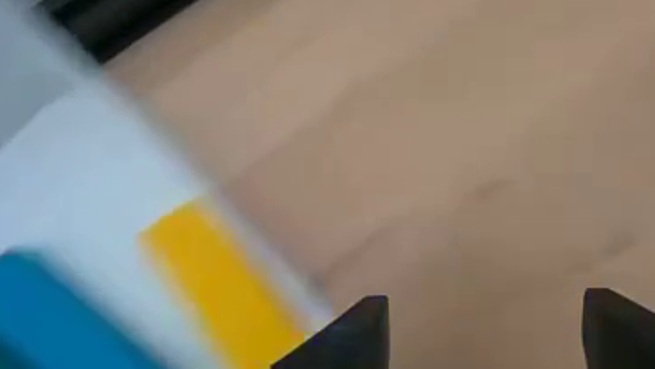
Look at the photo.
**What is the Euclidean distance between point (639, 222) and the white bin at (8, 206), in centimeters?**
Straight line: 23.4cm.

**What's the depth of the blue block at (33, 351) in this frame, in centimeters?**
I'd estimate 20.7cm.

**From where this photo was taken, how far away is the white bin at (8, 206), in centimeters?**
The camera is 23.8cm from the white bin at (8, 206).

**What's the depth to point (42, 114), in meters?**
0.242m from the camera.

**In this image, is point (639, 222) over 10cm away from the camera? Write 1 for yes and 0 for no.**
1

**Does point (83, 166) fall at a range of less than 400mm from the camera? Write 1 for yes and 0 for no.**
1

